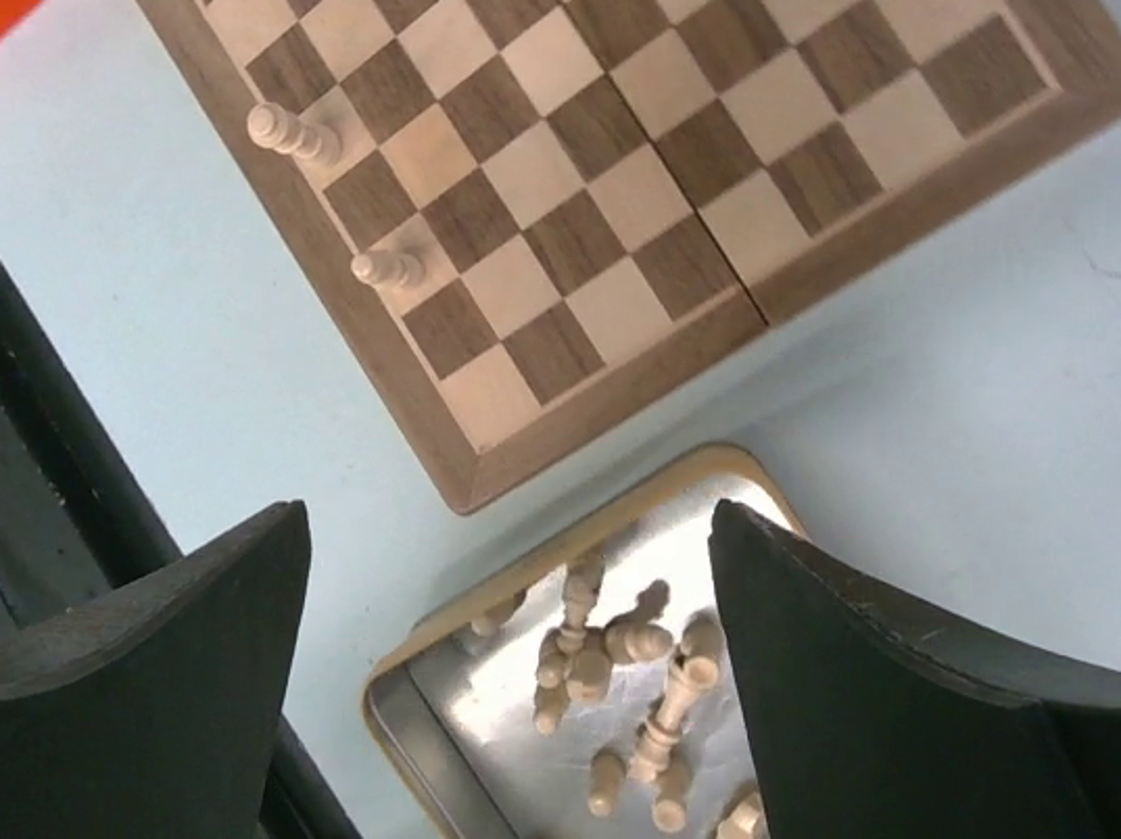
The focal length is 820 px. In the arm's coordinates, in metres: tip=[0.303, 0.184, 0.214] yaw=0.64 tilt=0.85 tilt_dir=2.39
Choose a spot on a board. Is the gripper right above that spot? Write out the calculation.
Board: at (637, 138)
Going straight down, the gripper lands at: (610, 442)
Offset right in the picture ≈ 0.013 m
Offset up in the picture ≈ 0.115 m
Picture right, in the arm's axes = (cos(yaw), sin(yaw)) = (cos(0.64), sin(0.64)) = (0.802, 0.597)
Picture up, in the arm's axes = (-sin(yaw), cos(yaw)) = (-0.597, 0.802)
Move = offset right × picture right + offset up × picture up = 0.013 × (0.802, 0.597) + 0.115 × (-0.597, 0.802) = (-0.058, 0.100) m
New position = tip + move = (0.303, 0.184) + (-0.058, 0.100) = (0.245, 0.284) m
Length of the move = √((-0.058)² + 0.100²) = 0.116 m
Lined up (within 0.02 m)? 0.116 ≥ 0.02, so no
